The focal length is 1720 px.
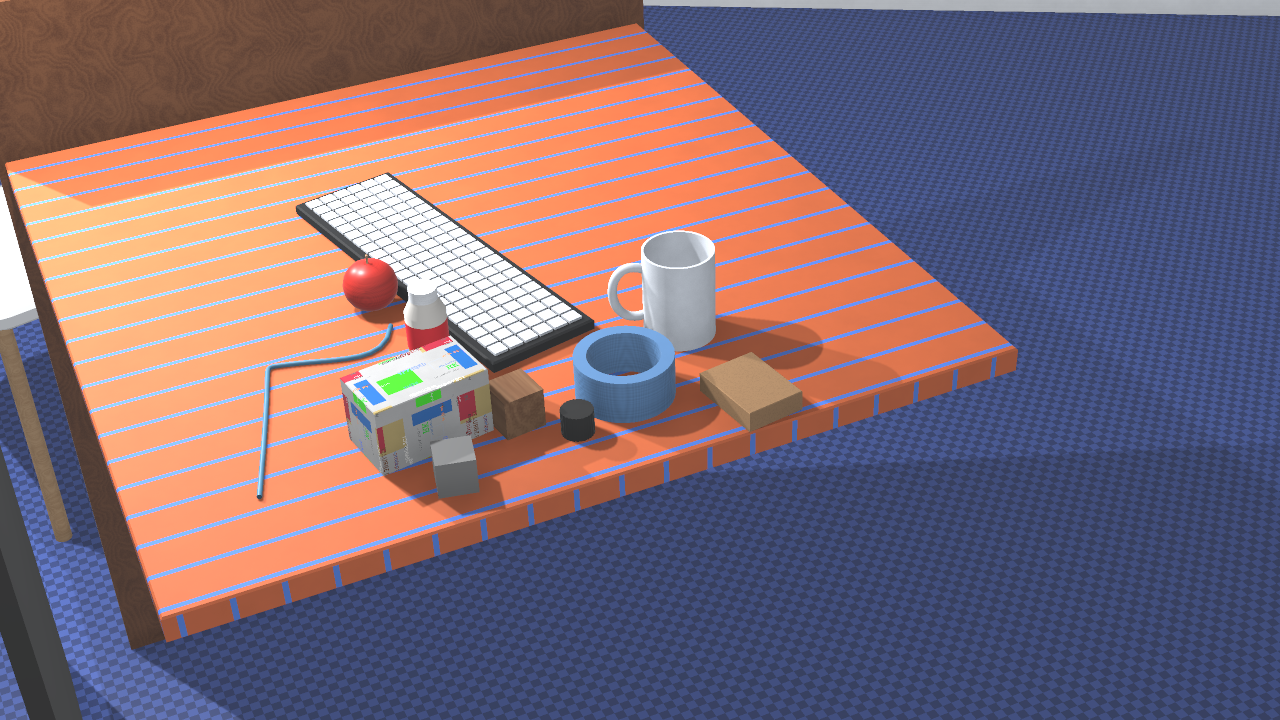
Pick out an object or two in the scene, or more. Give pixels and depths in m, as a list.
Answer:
- box [751,391]: 1.709 m
- cube [516,404]: 1.678 m

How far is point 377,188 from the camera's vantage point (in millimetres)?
2088

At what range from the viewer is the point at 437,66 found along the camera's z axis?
240.4cm

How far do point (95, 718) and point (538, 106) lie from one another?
3.768 ft

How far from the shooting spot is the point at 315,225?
6.688 feet

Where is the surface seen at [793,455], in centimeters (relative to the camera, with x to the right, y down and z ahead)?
(27.3, 17.0, 305.0)

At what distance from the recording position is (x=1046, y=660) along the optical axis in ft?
8.59

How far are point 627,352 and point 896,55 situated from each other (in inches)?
110.60

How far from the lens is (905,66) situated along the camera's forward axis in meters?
4.33

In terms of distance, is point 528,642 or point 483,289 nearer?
point 483,289

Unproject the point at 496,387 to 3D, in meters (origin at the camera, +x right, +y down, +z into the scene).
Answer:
(-0.141, 0.027, 1.693)

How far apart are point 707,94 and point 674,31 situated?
2304 mm

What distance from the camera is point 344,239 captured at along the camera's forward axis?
2.00 meters

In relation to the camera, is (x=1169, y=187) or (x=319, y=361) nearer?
(x=319, y=361)

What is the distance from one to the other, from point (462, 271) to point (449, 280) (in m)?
0.02

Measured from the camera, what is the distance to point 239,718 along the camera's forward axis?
2572 mm

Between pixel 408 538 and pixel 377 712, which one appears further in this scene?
pixel 377 712

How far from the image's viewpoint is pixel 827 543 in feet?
9.36
